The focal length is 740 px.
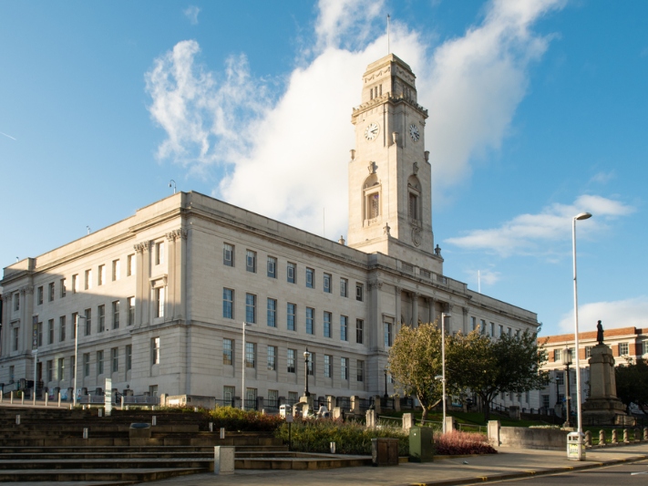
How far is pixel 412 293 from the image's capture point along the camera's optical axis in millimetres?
78854

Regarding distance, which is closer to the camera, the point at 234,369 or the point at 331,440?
the point at 331,440

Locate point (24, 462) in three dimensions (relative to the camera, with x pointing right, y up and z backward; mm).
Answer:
(-8782, -6434, -21524)

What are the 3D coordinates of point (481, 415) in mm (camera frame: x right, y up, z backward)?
(14642, -16002, -68438)

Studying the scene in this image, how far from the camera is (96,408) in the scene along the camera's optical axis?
40.3 metres

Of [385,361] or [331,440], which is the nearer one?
[331,440]

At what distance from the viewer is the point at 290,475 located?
72.8ft

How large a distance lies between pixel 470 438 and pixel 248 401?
27954 millimetres

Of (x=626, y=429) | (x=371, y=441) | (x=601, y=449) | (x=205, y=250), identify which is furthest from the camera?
(x=205, y=250)

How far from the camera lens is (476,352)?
56613 mm

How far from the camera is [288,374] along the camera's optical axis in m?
63.3

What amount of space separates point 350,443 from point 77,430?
36.0 feet

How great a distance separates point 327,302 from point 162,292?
55.7 ft

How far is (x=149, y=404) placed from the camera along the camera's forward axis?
50.9 metres

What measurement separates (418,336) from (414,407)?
1301 centimetres

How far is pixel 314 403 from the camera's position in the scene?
61.5 m

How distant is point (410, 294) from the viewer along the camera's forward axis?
79.2 m

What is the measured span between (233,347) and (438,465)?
112 ft

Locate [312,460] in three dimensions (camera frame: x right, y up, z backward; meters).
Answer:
(-0.40, -7.29, -24.62)

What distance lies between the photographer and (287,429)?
30.8 metres

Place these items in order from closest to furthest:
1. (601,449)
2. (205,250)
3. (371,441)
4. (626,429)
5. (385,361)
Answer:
(371,441)
(601,449)
(626,429)
(205,250)
(385,361)

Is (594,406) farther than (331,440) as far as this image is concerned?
Yes

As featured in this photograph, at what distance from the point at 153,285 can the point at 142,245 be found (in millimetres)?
4031
